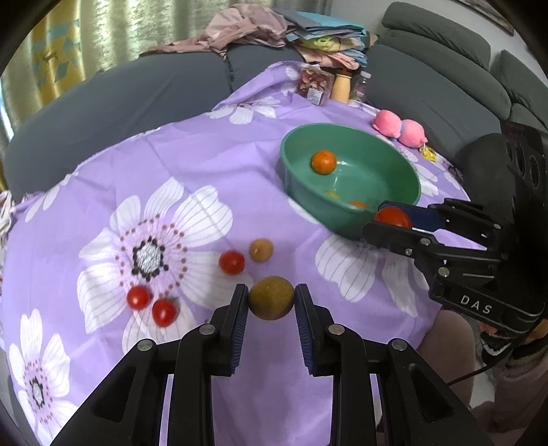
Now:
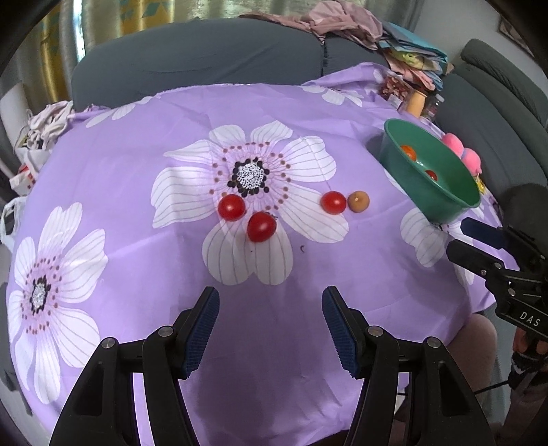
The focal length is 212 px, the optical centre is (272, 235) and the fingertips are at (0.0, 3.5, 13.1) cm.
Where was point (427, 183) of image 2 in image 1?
[333, 205]
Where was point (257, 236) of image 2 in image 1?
[164, 321]
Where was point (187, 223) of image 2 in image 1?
[106, 326]
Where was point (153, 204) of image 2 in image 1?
[81, 309]
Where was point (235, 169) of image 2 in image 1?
[134, 255]
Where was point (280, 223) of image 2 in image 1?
[184, 301]
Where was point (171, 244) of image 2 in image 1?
[99, 348]
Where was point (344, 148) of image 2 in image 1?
[244, 186]
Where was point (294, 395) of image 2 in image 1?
out of view
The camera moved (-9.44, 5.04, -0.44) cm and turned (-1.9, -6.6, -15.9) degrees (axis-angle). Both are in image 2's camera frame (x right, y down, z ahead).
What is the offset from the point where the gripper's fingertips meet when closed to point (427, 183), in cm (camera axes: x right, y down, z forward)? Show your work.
Same point in image 1: (333, 205)
Lens distortion: too large to triangulate
Depth by eye ≈ 20.3 cm
Right of the camera ≈ 19.1 cm
Down from the camera ≈ -6.4 cm
From the fingertips = (right, down, depth) − fingertips = (19.1, -6.4, 20.3) − (0.0, 3.5, 13.1) = (19.1, -9.9, 7.2) cm
Between the fingers? no
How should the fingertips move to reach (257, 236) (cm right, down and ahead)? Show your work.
Same point in image 1: (164, 321)
Lens distortion: too large to triangulate
Depth by eye ≈ 19.6 cm
Right of the camera = (x − centre x) × depth ÷ focal length = (257 − 272) × 19.6 ÷ 212 = -1.4 cm
Down from the camera = (y − centre y) × depth ÷ focal length = (236 − 235) × 19.6 ÷ 212 = 0.1 cm
From the fingertips = (right, down, depth) − fingertips = (-1.4, 0.1, 19.6) − (0.0, 3.5, 13.1) = (-1.4, -3.4, 6.5) cm
Between the fingers? no
